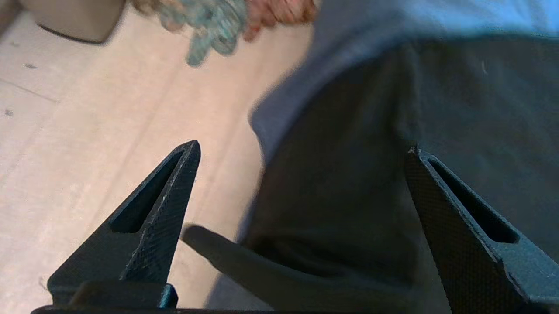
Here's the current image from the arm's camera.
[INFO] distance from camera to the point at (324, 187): 18.0 centimetres
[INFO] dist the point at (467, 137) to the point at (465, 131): 0.3 centimetres
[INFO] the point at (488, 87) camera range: 17.3 centimetres
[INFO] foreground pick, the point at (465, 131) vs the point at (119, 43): the point at (465, 131)
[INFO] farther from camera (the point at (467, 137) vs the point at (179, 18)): the point at (179, 18)
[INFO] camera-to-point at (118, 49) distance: 72.3 centimetres
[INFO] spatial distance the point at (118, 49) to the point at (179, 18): 18.3 centimetres
